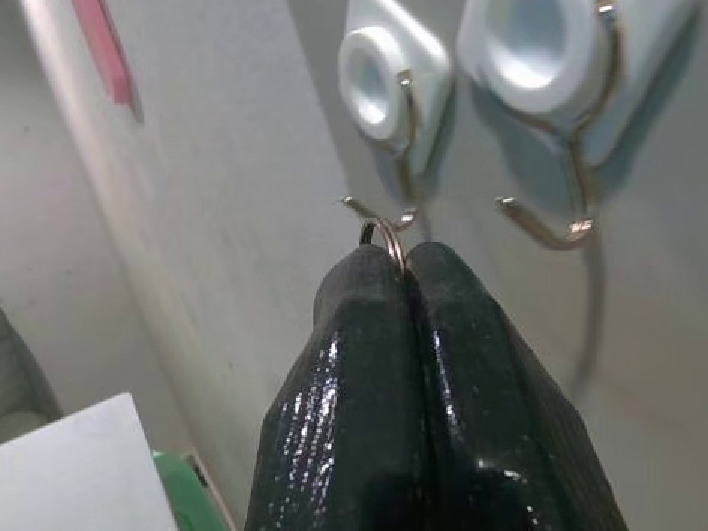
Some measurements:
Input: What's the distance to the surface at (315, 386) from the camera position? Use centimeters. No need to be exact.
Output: Around 6 cm
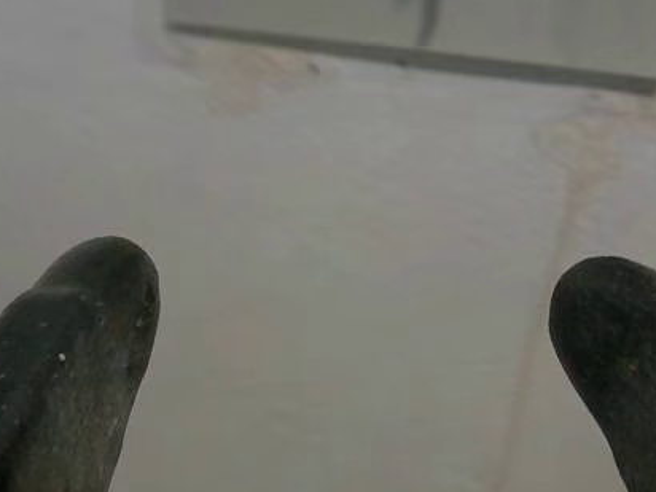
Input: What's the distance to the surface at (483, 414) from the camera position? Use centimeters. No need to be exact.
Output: Around 49 cm
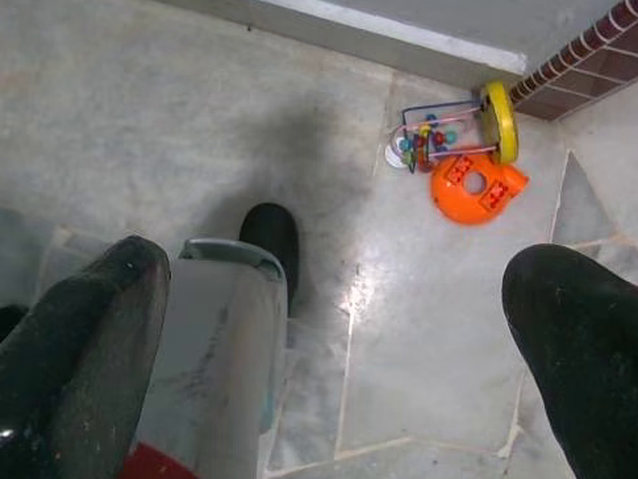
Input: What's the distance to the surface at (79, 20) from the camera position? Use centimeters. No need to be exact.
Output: Around 60 cm
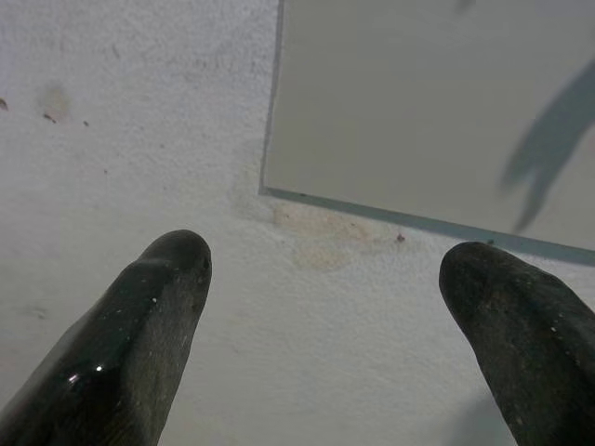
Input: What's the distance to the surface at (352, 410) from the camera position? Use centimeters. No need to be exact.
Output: Around 30 cm
